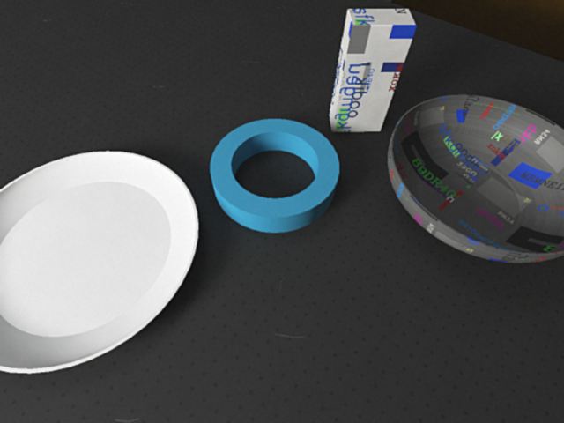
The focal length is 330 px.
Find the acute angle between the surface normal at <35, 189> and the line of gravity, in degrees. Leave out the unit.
28
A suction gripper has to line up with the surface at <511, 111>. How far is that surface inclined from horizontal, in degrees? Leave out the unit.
85
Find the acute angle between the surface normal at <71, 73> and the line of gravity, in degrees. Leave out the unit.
0
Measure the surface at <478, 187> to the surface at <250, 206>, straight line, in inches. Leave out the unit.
8
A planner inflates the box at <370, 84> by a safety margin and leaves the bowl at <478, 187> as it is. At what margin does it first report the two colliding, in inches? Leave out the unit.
1
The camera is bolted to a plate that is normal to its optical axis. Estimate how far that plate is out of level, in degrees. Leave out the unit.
33
